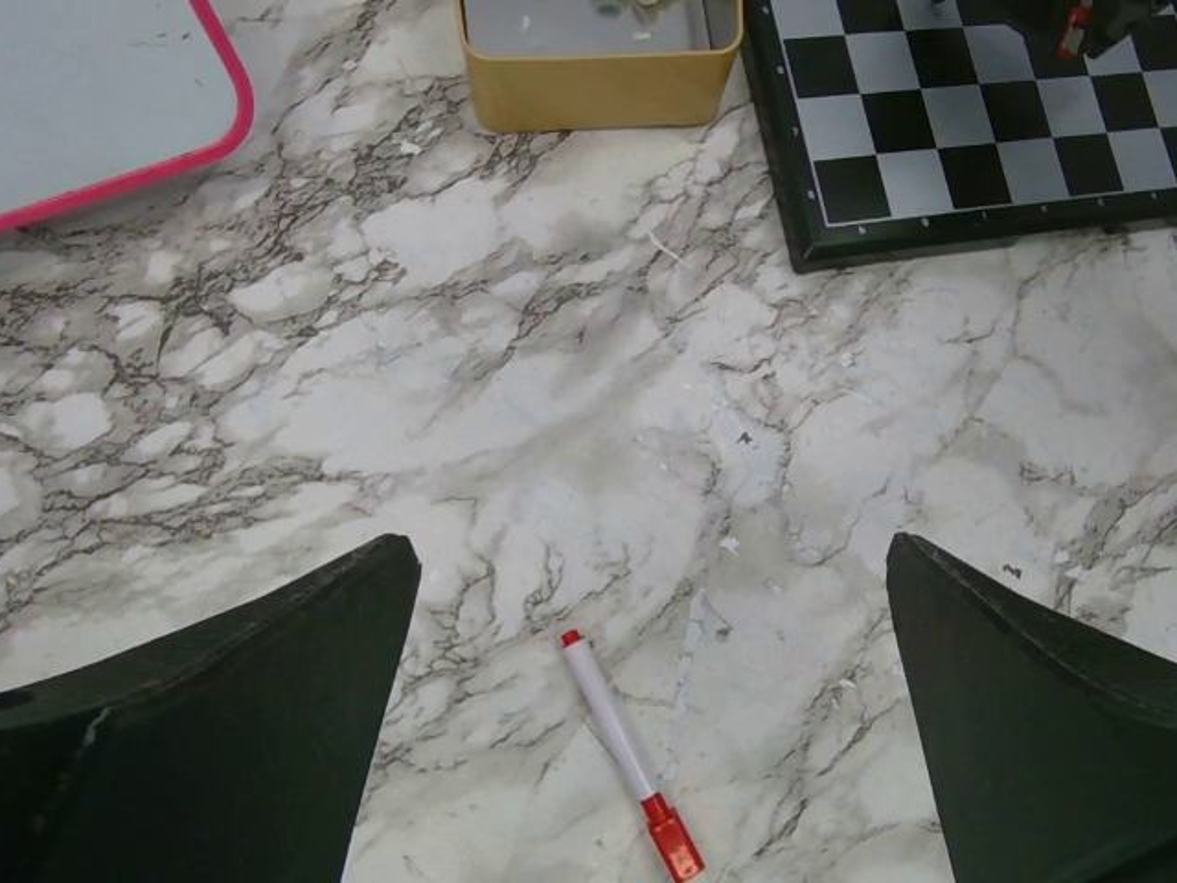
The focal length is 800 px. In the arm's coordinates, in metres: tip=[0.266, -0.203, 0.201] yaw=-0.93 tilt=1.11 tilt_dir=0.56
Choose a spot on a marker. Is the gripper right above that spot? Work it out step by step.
Marker: pixel (633, 771)
Where the gripper would land: (593, 601)
Gap right in the image ≈ 0.017 m
Gap up in the image ≈ -0.066 m
Image right, in the arm's axes = (cos(yaw), sin(yaw)) = (cos(-0.93), sin(-0.93)) = (0.598, -0.802)
Image up, in the arm's axes = (-sin(yaw), cos(yaw)) = (0.802, 0.598)
Move = gap right · image right + gap up · image up = 0.017 · (0.598, -0.802) + (-0.066) · (0.802, 0.598) = (-0.043, -0.053) m
Goal = tip + move = (0.266, -0.203) + (-0.043, -0.053) = (0.223, -0.256) m
Length of the move = √((-0.043)² + (-0.053)²) = 0.068 m
Lined up (within 0.02 m)? 0.068 ≥ 0.02, so no
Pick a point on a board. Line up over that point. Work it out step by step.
Board: pixel (959, 142)
Where the gripper would land: (593, 601)
Gap right in the image ≈ 0.167 m
Gap up in the image ≈ 0.214 m
Image right, in the arm's axes = (cos(yaw), sin(yaw)) = (cos(-0.93), sin(-0.93)) = (0.598, -0.802)
Image up, in the arm's axes = (-sin(yaw), cos(yaw)) = (0.802, 0.598)
Move = gap right · image right + gap up · image up = 0.167 · (0.598, -0.802) + 0.214 · (0.802, 0.598) = (0.271, -0.006) m
Goal = tip + move = (0.266, -0.203) + (0.271, -0.006) = (0.537, -0.209) m
Length of the move = √(0.271² + (-0.006)²) = 0.271 m
Lined up to begin with (within 0.02 m)? 0.271 ≥ 0.02, so no
